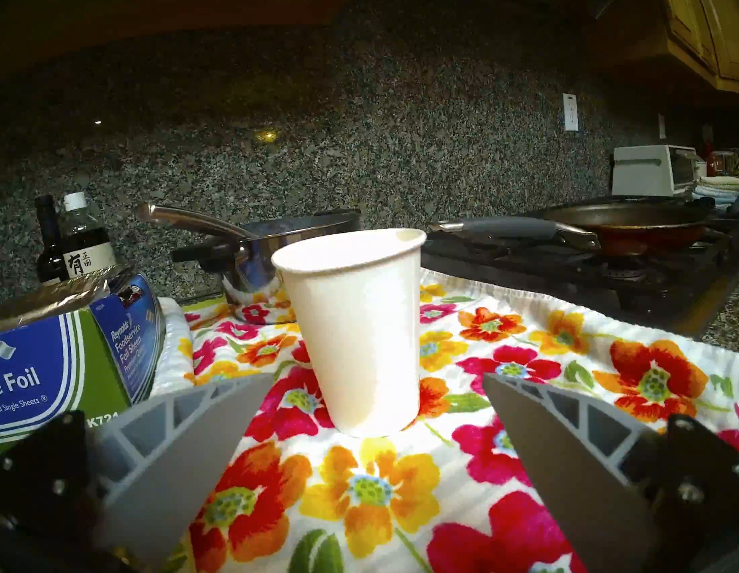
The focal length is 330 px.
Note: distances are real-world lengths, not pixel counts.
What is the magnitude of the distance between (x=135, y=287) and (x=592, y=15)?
54.03 inches

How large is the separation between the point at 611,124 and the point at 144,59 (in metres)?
1.375

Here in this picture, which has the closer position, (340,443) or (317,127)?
(340,443)

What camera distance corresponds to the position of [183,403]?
81 mm

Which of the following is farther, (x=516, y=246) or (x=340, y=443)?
(x=516, y=246)

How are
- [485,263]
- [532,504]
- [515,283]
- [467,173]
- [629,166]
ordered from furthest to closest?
[629,166] > [467,173] > [485,263] > [515,283] > [532,504]

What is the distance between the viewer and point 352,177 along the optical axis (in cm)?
65.2

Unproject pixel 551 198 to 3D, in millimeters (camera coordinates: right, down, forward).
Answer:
(544, -264, 933)

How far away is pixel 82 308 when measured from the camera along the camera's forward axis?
7.83 inches

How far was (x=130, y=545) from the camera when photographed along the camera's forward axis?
0.049 metres

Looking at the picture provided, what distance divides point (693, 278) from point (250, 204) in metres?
0.630

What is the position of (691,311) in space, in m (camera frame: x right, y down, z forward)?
(0.303, 0.024, 0.256)

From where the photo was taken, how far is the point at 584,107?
0.933m

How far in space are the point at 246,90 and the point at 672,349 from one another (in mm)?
661

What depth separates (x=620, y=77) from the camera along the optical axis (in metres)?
0.972

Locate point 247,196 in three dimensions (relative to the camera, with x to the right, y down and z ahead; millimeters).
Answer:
(-218, -161, 573)

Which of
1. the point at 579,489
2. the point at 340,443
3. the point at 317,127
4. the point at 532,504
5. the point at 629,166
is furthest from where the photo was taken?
the point at 629,166

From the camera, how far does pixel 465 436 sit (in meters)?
0.172

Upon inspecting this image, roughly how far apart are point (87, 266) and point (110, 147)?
212 mm

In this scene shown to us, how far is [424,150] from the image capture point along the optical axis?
2.333 ft

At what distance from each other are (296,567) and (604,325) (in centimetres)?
24.4

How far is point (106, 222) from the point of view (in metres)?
0.481

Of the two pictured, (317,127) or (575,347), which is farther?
(317,127)
